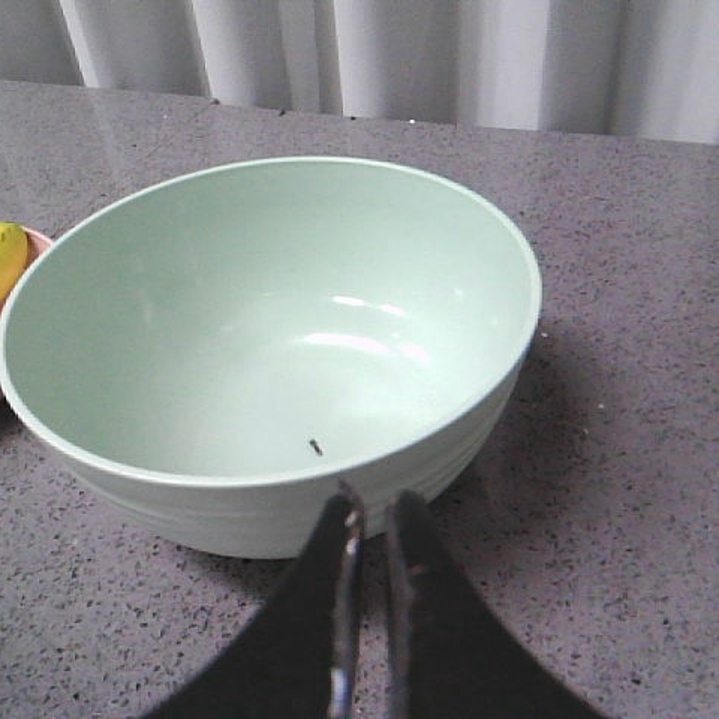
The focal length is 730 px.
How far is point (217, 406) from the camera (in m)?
0.341
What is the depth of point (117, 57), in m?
0.694
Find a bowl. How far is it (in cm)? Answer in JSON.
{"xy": [265, 333], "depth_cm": 36.6}
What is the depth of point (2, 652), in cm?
26.9
